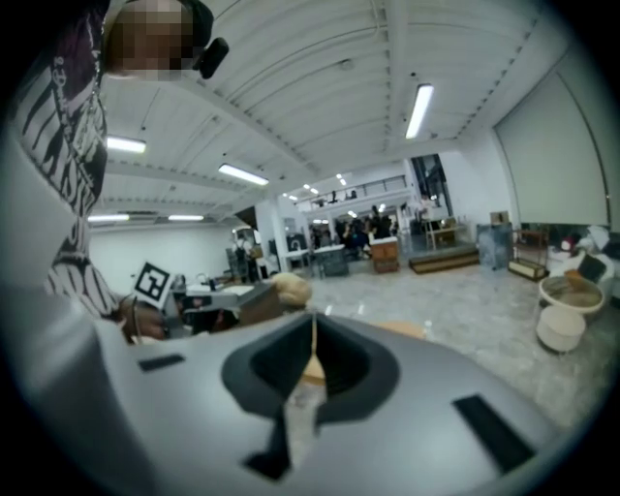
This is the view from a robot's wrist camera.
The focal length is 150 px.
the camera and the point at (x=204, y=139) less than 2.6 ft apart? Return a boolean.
false
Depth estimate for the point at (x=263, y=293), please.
3.9 ft
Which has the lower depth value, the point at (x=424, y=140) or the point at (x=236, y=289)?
the point at (x=236, y=289)
